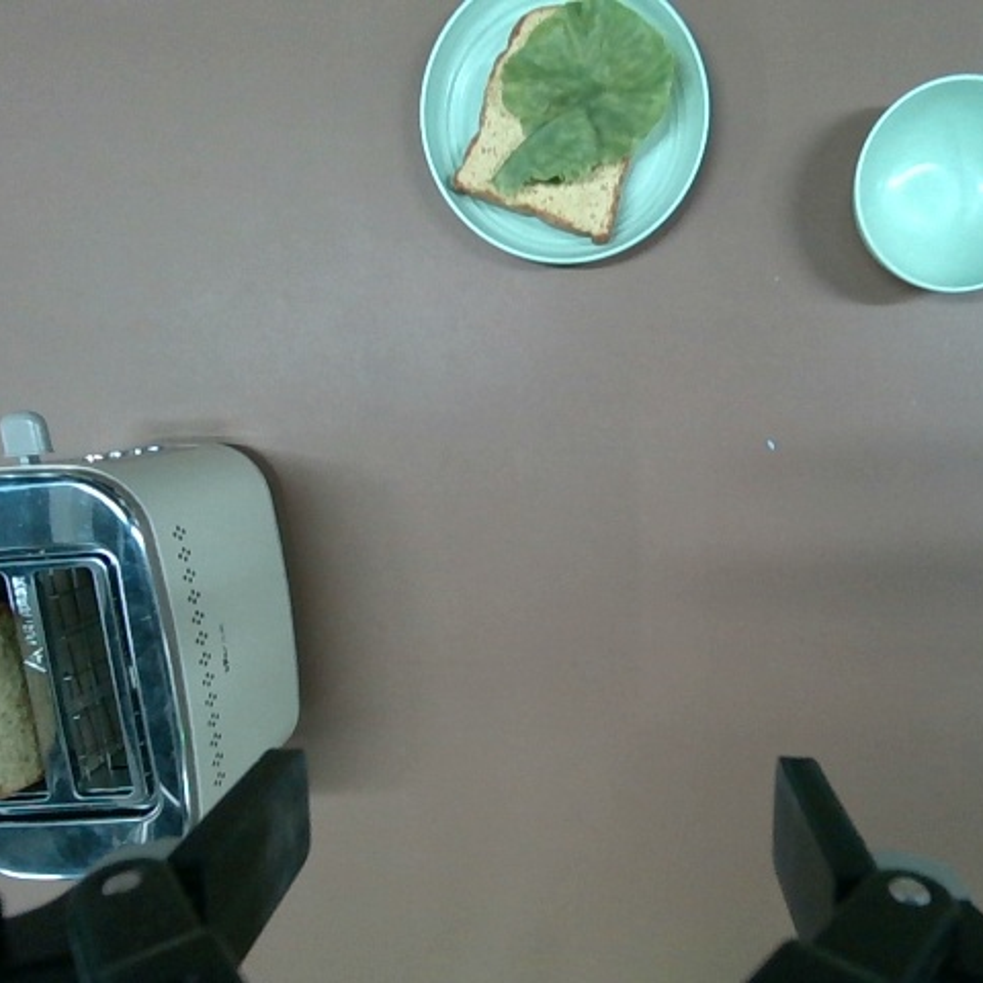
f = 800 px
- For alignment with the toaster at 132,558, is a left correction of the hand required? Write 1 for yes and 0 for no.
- 1
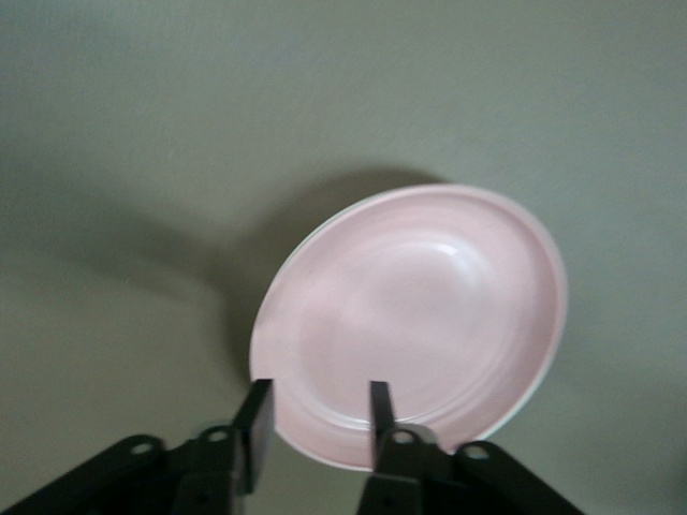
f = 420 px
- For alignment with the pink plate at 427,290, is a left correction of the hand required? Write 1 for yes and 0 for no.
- 0
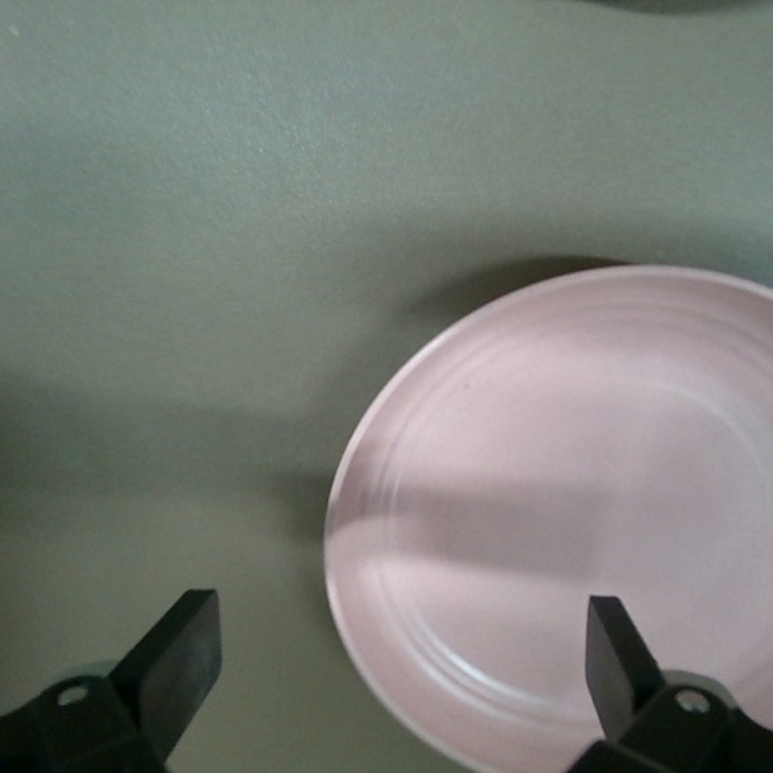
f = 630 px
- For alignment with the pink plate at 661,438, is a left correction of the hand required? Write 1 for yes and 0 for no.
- 0
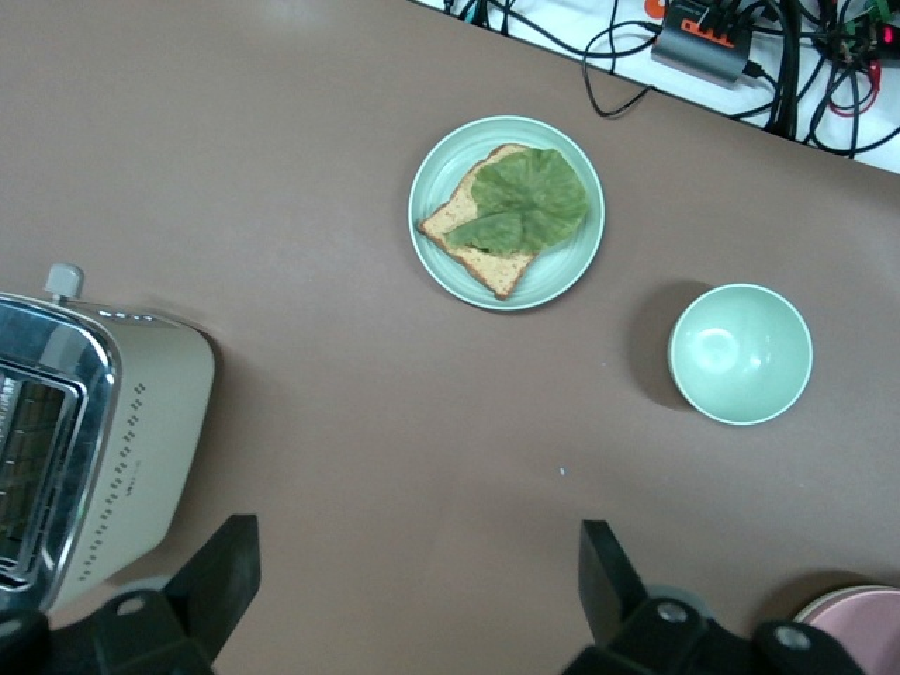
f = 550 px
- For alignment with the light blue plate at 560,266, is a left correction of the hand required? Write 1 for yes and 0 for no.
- 0
